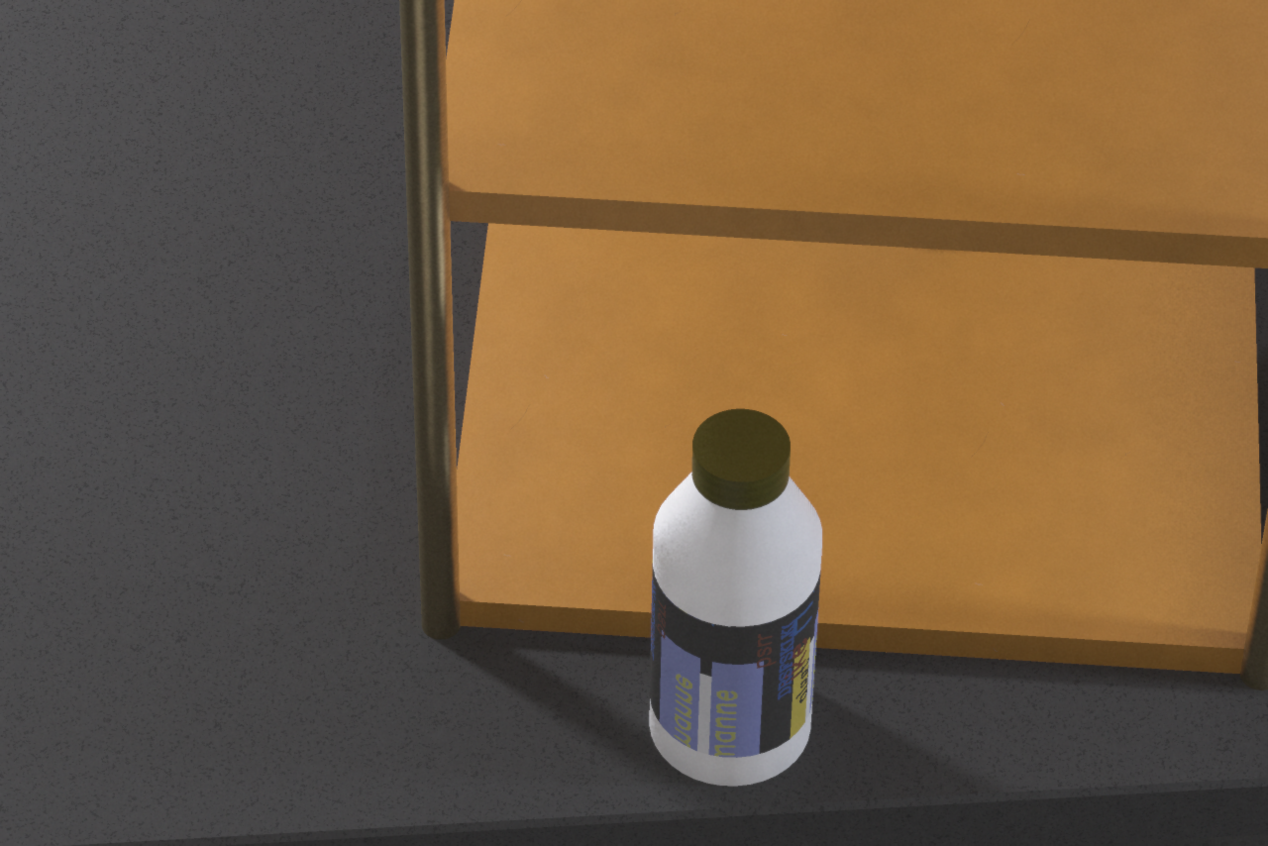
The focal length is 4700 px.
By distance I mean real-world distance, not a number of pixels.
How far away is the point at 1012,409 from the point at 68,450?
32.3 cm

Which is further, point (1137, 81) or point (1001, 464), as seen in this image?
point (1001, 464)

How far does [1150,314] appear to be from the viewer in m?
1.639

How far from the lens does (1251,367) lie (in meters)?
1.623

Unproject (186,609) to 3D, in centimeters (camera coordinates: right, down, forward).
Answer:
(-14.9, 6.2, 156.2)

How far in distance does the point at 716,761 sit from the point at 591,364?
177mm

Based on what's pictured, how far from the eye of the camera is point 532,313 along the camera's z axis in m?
1.636

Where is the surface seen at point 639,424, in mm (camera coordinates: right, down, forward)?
(2, 1, 1602)

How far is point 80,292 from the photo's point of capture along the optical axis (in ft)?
5.441

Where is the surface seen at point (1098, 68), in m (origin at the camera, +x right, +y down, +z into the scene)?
(0.143, -0.109, 1.445)

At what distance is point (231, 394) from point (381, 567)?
0.095 m

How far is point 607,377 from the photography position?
161.6cm

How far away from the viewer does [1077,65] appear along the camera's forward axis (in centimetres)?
144.6

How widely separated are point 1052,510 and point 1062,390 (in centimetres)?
5.5

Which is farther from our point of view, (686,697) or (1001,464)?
(1001,464)

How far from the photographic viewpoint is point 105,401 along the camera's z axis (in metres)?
1.624

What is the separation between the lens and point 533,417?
5.261 feet

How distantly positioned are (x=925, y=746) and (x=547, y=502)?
0.155 meters

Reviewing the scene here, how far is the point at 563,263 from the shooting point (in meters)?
1.653

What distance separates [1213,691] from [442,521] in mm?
260
